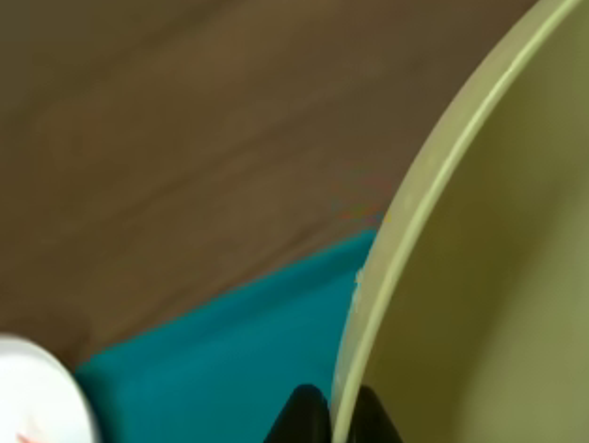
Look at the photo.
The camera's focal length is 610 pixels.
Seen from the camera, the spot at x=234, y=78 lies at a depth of 48.7 cm.
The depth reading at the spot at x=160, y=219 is 45.4 cm.
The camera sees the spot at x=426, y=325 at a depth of 9.8 cm.
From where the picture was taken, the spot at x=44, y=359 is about 39.2 cm away.
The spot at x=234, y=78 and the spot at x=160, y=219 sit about 12.7 cm from each other.
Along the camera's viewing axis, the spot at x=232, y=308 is 38.4 cm out.
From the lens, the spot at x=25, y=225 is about 51.3 cm away.
